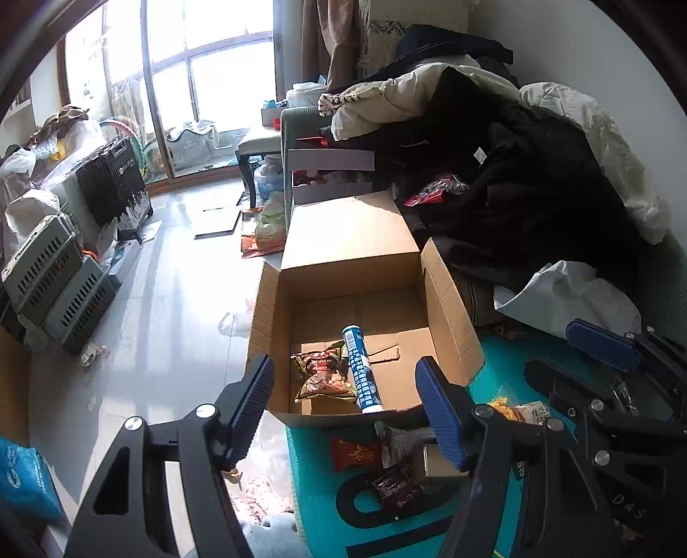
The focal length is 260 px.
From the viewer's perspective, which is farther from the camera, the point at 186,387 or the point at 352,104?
the point at 186,387

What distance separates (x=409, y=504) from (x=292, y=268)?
39.3cm

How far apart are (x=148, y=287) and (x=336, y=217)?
3.504 feet

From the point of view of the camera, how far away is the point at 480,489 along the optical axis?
4.3 centimetres

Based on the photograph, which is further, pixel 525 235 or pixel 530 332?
pixel 530 332

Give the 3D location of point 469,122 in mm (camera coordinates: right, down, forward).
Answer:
(267, -353, 423)

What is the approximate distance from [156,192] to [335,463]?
2.34m

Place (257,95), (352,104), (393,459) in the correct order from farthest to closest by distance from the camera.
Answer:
(257,95)
(352,104)
(393,459)

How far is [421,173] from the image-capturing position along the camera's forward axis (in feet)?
1.88

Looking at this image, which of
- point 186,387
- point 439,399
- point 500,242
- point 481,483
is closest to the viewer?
point 481,483

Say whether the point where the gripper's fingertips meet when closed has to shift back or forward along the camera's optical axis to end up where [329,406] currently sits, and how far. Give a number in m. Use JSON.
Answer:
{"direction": "forward", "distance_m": 0.207}

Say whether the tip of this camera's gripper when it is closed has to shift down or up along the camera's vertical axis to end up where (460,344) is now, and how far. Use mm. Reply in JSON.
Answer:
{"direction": "down", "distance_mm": 30}

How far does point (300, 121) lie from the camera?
2.745 ft

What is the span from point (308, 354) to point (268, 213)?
1.00m

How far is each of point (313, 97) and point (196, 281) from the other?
38.50 inches

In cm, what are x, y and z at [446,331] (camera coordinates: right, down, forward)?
(13.9, 5.4, 33.2)

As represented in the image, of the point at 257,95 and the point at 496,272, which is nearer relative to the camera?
the point at 496,272

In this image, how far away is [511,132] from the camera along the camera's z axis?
332 millimetres

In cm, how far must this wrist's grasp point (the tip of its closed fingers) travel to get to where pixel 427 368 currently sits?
4.5

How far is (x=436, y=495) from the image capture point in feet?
0.84

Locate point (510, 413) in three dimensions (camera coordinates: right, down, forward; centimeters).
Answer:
(24.7, 18.2, 30.1)

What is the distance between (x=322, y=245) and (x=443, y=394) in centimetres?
39.3

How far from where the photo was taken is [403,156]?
611 mm

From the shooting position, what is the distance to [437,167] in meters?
0.53

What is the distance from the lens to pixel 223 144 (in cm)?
210.6

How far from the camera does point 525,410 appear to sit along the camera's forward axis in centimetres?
29.8

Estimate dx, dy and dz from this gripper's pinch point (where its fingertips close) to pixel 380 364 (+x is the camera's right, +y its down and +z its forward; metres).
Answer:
(0.057, 0.076, 0.253)
